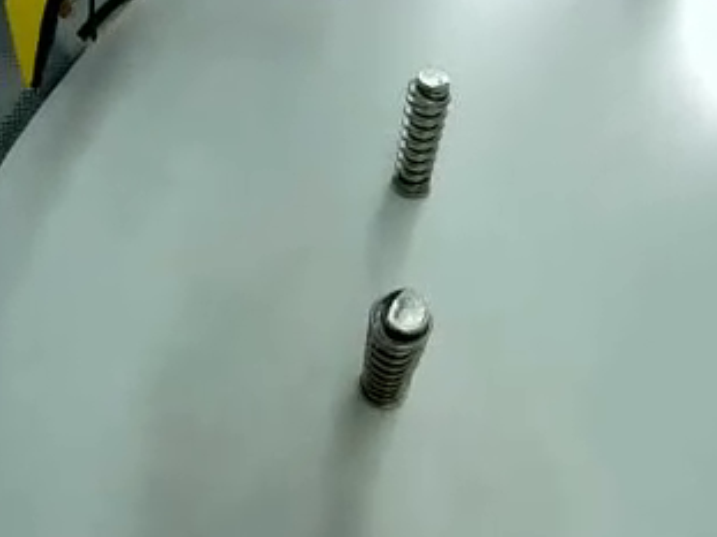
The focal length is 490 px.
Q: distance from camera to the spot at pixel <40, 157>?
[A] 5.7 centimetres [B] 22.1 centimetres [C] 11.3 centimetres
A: [B] 22.1 centimetres
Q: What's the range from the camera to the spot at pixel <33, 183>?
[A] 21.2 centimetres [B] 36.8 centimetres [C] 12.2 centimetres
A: [A] 21.2 centimetres
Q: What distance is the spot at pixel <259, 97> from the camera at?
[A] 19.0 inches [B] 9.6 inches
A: [B] 9.6 inches
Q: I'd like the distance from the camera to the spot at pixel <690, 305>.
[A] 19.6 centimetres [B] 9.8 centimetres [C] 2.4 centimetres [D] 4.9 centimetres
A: [A] 19.6 centimetres
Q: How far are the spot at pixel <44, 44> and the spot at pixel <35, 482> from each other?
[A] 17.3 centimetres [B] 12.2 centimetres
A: [A] 17.3 centimetres
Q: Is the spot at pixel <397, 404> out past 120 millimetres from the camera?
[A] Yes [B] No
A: [A] Yes
